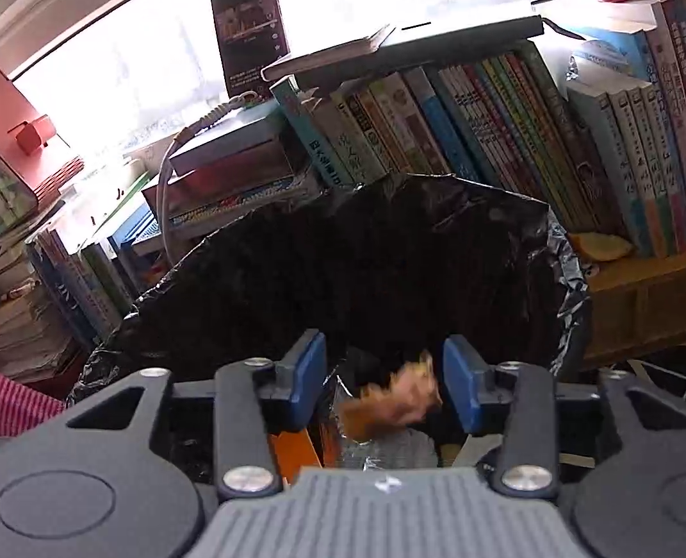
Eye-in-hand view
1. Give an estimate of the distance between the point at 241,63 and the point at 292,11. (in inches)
3.9
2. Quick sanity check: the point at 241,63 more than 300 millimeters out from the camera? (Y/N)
Y
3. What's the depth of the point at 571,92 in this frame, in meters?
0.341
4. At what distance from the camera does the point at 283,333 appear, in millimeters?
368
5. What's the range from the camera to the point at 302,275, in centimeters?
35.6
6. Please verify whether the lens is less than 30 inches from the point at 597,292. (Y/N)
Y
